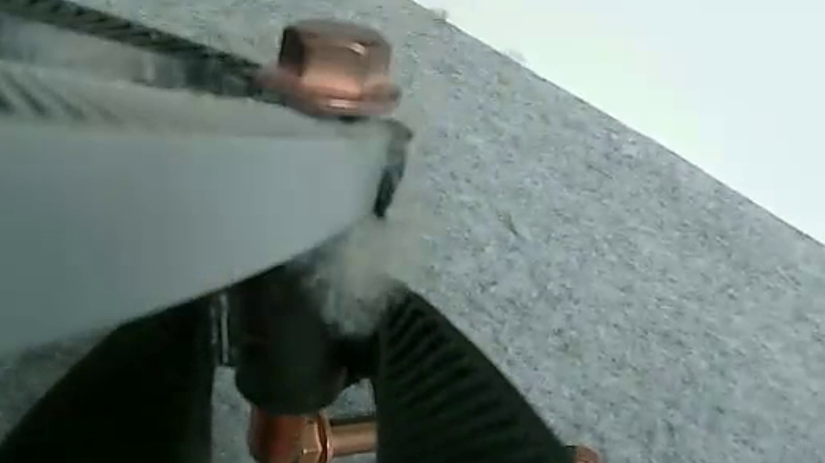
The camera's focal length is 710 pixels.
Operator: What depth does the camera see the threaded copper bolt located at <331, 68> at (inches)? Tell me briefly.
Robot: In camera coordinates, the threaded copper bolt located at <331, 68> has a depth of 3.8in.
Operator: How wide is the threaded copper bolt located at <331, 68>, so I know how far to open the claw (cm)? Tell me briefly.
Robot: Side to side, the width of the threaded copper bolt located at <331, 68> is about 1.6cm.
